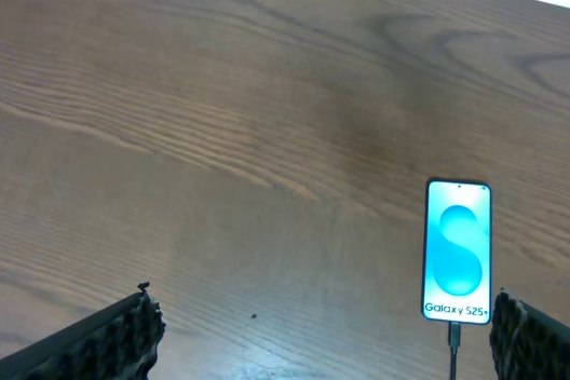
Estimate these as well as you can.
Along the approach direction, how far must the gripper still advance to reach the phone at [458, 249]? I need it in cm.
25.8
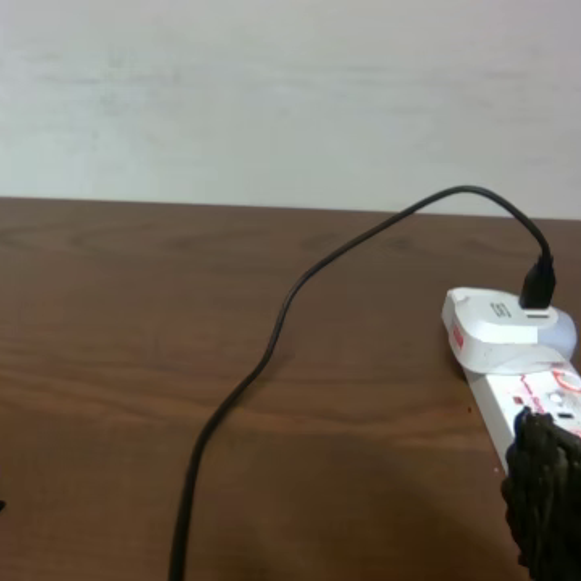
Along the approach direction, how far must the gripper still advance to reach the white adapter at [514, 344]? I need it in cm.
20.7
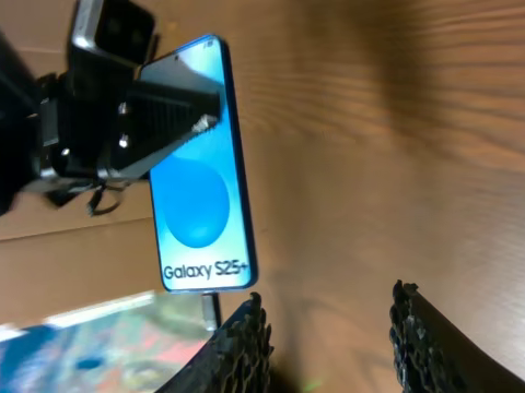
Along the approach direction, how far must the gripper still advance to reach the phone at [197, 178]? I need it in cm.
13.8
